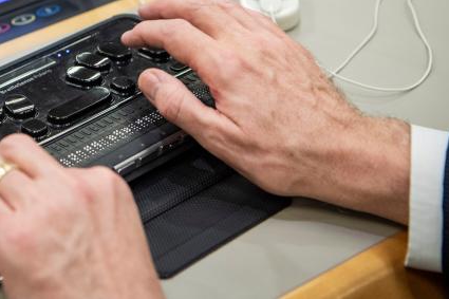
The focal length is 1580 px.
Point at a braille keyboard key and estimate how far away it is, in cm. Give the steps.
Location: (79, 106)
Endpoints: (48, 119), (109, 92)
Size in the image = √((109 - 48)² + (119 - 92)²) = 67 px
Actual size ≈ 4.4 cm
Distance from the camera = focal length × actual size / size in the image = 1580 × 4.4 / 67 = 103.8 cm
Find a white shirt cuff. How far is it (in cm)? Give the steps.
Location: (427, 198)
Endpoints: (425, 269), (429, 128)
Size in the image = √((429 - 425)² + (269 - 128)²) = 141 px
Actual size ≈ 8.6 cm
Distance from the camera = focal length × actual size / size in the image = 1580 × 8.6 / 141 = 96.4 cm
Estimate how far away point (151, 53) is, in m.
1.077
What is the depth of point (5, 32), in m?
1.193
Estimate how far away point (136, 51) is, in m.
1.085
